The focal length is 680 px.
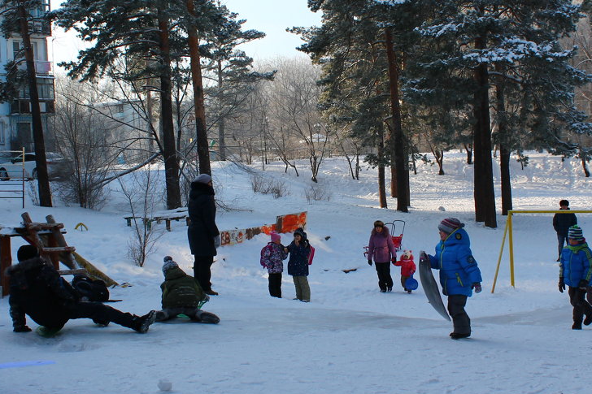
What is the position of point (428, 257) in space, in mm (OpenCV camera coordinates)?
(1749, 787, 8938)

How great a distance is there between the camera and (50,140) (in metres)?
42.4

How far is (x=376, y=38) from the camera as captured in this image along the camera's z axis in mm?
30025

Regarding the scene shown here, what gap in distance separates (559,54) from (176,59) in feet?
44.0

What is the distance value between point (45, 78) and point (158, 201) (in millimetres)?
19283

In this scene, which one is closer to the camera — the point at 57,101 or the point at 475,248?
the point at 475,248

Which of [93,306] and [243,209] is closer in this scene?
[93,306]

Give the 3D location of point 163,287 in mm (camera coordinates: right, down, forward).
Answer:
(-1626, 1108, 8445)

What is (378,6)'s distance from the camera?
25.1 m

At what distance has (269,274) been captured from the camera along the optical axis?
14.2 metres

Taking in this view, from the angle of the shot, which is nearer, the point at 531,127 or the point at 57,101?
the point at 531,127

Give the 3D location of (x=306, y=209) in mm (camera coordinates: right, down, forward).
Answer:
(438, 507, 28855)

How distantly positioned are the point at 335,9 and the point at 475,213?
10643 millimetres

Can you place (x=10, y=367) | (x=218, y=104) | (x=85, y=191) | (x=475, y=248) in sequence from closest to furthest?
(x=10, y=367)
(x=475, y=248)
(x=85, y=191)
(x=218, y=104)

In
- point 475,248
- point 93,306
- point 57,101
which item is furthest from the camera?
point 57,101

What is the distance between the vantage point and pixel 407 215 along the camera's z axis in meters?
29.0

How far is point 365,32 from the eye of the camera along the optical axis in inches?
1170

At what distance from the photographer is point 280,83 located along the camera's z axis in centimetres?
7532

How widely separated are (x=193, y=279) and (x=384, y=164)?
26325 millimetres

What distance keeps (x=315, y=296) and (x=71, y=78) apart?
1264 cm

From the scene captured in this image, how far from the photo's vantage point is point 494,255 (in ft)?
69.6

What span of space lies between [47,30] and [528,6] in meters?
17.9

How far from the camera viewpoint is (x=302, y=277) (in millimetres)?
14041
